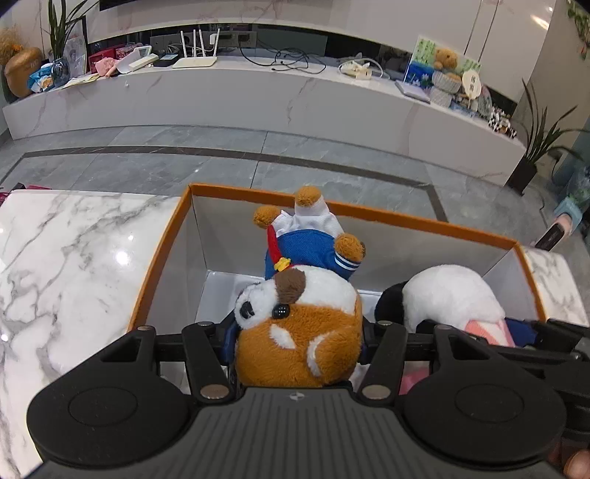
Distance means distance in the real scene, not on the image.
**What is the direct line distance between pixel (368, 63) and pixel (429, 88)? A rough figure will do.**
329 mm

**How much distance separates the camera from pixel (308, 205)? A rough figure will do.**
138 mm

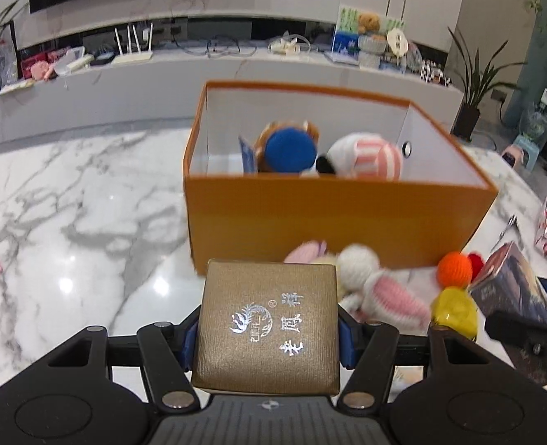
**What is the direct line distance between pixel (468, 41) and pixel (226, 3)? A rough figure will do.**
1399 mm

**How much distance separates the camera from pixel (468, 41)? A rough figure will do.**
1326 mm

